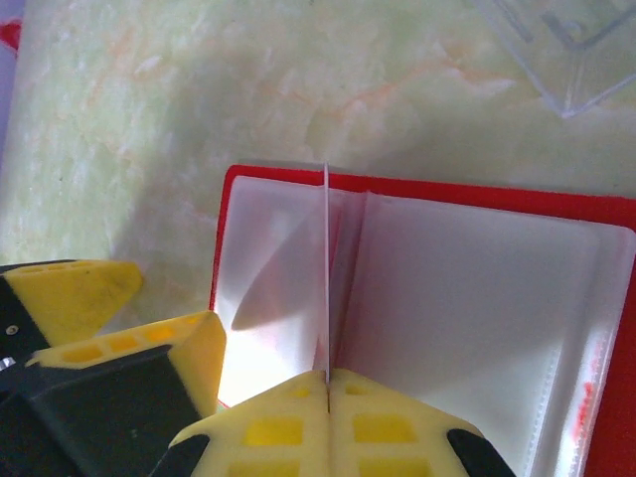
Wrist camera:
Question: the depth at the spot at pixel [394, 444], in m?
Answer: ~0.061 metres

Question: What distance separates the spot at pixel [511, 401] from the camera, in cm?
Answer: ~10.2 centimetres

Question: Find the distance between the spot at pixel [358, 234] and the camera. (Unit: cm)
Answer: ~13.4 centimetres

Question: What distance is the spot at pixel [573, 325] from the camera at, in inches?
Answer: ~3.8 inches

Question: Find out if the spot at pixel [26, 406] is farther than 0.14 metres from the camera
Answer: no

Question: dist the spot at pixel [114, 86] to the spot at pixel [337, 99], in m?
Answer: ~0.198 metres

